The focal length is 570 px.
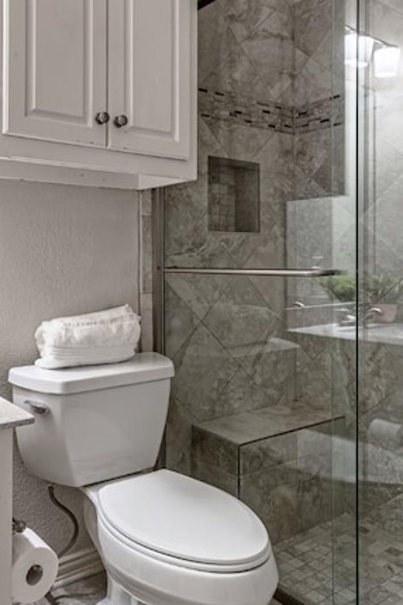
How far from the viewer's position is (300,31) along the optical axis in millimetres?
1741

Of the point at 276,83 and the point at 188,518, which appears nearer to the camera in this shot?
the point at 188,518

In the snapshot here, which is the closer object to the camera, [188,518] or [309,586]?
[188,518]

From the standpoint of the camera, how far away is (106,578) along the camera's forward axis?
1.90 metres

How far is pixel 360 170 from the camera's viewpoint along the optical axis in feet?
5.34

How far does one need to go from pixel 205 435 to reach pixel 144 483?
43 cm

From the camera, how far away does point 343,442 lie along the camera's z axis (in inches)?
67.6

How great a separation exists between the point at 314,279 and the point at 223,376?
18.6 inches

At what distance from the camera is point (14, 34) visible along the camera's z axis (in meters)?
1.27

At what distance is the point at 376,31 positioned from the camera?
166 cm

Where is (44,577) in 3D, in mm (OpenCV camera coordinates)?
(-339, 582, 1221)

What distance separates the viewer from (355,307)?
1647 mm

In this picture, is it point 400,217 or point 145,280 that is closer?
point 400,217

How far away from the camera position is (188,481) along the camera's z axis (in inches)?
64.0

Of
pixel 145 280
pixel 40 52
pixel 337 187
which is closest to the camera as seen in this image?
pixel 40 52

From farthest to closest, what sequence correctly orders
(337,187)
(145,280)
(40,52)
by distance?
(145,280)
(337,187)
(40,52)

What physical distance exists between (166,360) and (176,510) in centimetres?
47

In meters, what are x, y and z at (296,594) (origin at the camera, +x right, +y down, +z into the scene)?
(0.26, 0.82, 1.72)

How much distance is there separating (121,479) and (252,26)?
148cm

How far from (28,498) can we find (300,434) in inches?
33.7

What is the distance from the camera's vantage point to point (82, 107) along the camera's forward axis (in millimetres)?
1409

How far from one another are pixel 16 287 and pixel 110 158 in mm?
493

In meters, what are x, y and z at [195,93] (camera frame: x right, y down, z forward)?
(-0.02, -0.62, 1.66)
